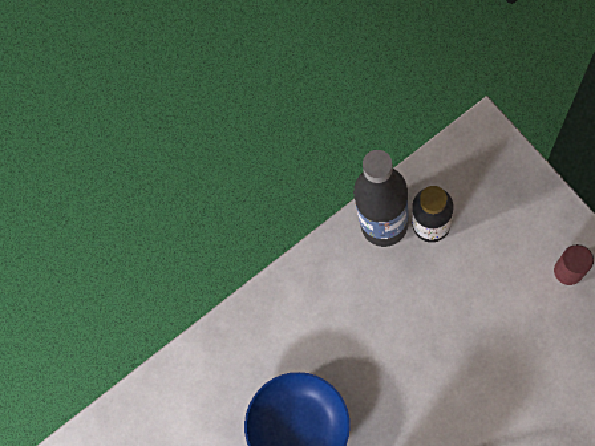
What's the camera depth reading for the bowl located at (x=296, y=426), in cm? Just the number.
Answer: 108.1
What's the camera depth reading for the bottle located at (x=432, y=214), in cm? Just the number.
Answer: 103.6
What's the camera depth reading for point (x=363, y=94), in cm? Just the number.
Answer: 216.3
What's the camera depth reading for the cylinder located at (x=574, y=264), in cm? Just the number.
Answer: 103.2
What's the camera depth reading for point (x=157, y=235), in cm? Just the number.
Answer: 213.4
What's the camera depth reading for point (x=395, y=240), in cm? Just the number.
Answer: 111.4
